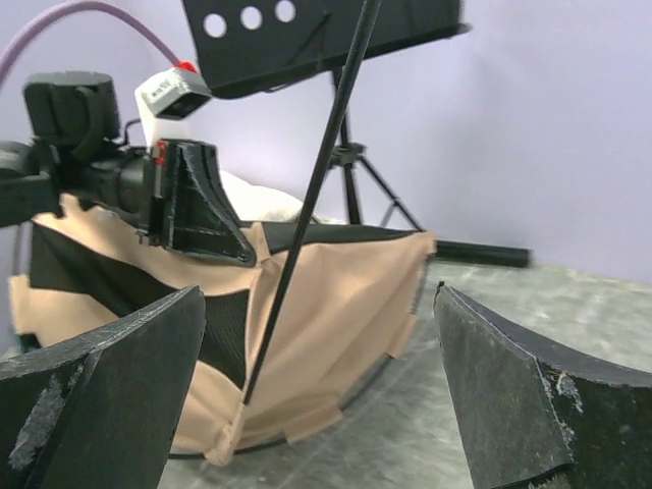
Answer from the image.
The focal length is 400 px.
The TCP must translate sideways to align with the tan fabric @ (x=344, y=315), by 1.7 cm to the right.
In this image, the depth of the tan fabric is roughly 45.7 cm.
